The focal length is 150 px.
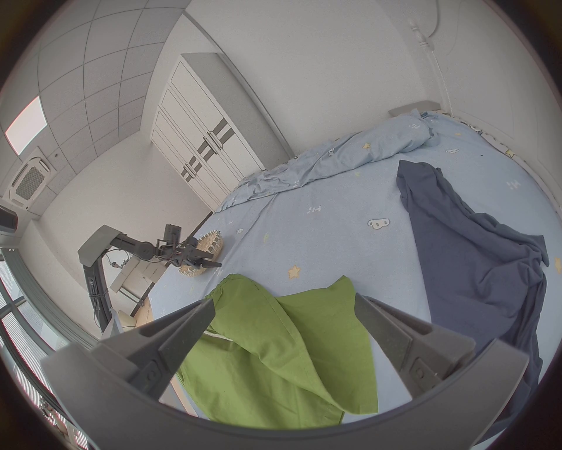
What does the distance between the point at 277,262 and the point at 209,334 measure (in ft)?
0.852

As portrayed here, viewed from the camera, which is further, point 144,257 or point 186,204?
point 186,204

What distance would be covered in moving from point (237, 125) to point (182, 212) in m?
2.776

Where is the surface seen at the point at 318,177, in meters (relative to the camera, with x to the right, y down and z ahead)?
(0.174, -0.218, 0.665)

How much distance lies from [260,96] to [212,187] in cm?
134.6

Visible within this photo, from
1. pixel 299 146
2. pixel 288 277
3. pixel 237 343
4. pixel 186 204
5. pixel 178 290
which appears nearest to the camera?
pixel 237 343

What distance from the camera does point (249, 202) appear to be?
39.58 inches

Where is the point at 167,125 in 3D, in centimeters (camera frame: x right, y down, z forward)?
(-146.0, -128.7, 145.7)

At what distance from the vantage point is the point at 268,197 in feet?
2.824

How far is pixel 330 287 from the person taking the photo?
0.234 meters

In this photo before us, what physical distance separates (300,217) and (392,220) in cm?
29.6

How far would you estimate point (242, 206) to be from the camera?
1028mm

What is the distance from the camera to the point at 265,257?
1.549 feet

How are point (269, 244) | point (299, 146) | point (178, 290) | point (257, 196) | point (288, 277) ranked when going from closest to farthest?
point (288, 277), point (269, 244), point (178, 290), point (257, 196), point (299, 146)

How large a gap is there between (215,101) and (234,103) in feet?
0.677

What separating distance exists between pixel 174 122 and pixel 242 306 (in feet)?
7.094

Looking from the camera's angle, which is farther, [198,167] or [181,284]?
[198,167]

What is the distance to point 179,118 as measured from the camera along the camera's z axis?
1.323 m

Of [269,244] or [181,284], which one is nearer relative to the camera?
[269,244]

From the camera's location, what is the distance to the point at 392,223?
29.7 cm

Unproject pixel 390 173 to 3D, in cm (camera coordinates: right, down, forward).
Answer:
(36.3, -17.1, 41.5)

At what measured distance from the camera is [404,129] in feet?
1.437

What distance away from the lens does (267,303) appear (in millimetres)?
283
